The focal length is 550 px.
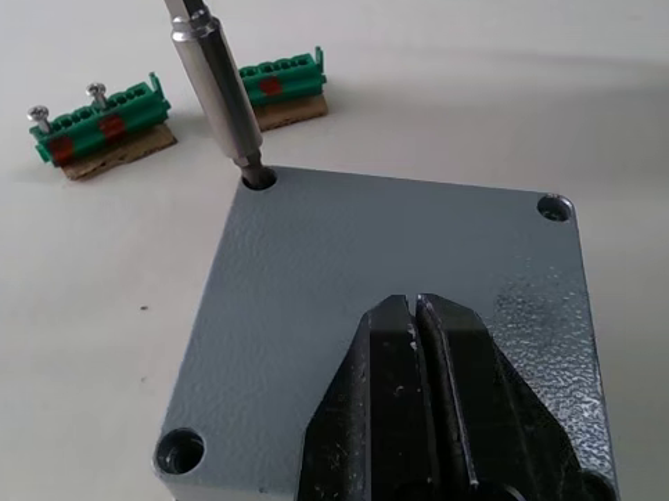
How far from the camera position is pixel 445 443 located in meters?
0.07

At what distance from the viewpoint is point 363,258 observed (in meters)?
0.11

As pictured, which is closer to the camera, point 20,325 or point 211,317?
point 211,317

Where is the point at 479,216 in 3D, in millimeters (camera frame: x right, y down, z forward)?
(32, -7, 118)

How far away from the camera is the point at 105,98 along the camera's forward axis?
8.03 inches

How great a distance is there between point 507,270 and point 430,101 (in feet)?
0.46

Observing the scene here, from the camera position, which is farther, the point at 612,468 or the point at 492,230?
the point at 492,230

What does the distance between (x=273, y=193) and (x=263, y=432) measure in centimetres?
5.2

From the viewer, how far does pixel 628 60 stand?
0.25m

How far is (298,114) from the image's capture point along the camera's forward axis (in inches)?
8.73

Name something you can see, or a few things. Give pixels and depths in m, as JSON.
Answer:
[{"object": "lid", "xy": [374, 260], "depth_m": 0.110}]

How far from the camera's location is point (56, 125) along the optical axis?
20.2 cm

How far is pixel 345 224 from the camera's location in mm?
116

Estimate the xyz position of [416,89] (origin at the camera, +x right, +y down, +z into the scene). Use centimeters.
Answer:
(3.6, -6.9, 23.7)

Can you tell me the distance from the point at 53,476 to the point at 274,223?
9.4 centimetres

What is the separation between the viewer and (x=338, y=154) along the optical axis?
0.702ft

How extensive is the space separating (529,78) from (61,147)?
0.19 m

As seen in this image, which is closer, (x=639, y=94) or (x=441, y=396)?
(x=441, y=396)
